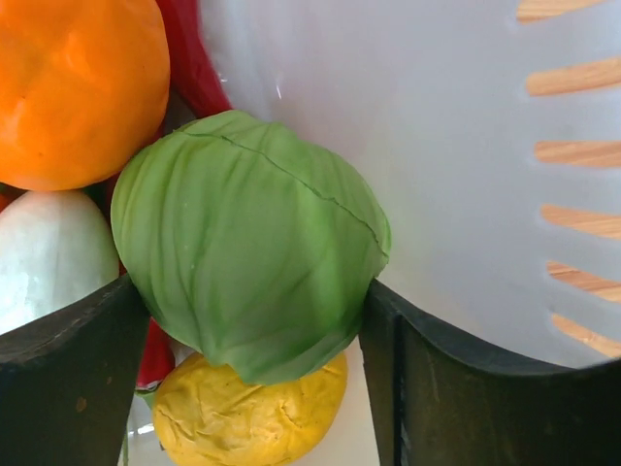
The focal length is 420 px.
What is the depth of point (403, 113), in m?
0.193
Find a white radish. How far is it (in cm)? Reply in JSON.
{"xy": [46, 259], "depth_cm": 14.0}
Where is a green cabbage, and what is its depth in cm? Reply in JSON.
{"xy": [248, 222], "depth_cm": 10.4}
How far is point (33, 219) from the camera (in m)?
0.140
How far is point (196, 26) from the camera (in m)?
0.158
